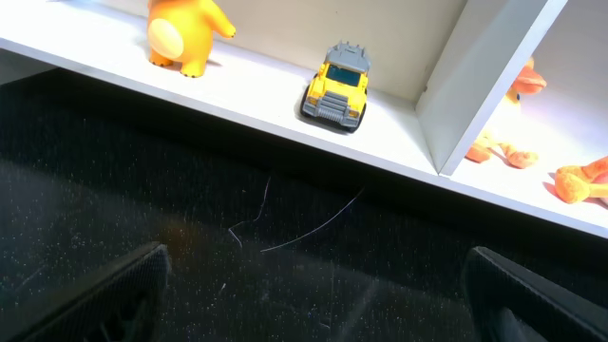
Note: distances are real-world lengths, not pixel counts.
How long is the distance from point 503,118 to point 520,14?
0.13 meters

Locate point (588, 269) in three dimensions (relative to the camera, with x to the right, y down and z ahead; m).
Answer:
(0.365, 0.122, 0.383)

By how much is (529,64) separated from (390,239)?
0.24m

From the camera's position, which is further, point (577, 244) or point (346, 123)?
point (577, 244)

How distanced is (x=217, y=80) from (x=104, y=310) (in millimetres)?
313

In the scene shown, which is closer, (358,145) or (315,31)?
(358,145)

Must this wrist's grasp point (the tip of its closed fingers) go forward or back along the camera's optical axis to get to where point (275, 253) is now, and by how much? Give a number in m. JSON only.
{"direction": "forward", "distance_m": 0.195}

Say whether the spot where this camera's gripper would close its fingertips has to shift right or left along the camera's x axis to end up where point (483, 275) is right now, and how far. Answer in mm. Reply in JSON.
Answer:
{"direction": "right", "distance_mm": 51}

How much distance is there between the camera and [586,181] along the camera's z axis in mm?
324

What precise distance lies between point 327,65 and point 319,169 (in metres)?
0.16

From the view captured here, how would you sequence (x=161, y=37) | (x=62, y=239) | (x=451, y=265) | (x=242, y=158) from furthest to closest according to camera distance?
(x=242, y=158) > (x=451, y=265) > (x=161, y=37) > (x=62, y=239)

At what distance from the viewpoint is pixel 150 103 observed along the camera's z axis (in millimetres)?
453

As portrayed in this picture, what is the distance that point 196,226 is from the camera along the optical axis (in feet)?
0.96

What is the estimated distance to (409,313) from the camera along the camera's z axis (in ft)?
0.89

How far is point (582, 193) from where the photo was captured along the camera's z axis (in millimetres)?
313

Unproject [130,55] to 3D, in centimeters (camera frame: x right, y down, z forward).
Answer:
(-18.9, -13.1, 34.6)

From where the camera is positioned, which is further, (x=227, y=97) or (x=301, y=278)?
(x=227, y=97)

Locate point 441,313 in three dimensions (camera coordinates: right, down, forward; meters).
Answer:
(0.131, 0.130, 0.279)

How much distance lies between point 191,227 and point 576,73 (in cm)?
46.6

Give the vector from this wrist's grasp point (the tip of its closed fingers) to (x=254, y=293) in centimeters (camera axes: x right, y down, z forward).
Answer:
(-3.6, 6.4, 15.6)

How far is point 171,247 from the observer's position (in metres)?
0.27

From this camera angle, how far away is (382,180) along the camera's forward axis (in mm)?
437

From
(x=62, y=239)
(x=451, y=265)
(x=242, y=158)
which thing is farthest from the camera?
(x=242, y=158)

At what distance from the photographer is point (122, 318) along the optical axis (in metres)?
0.08

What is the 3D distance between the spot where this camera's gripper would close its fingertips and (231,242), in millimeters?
204

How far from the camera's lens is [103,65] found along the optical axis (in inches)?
12.31

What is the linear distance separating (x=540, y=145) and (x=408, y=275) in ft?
0.88
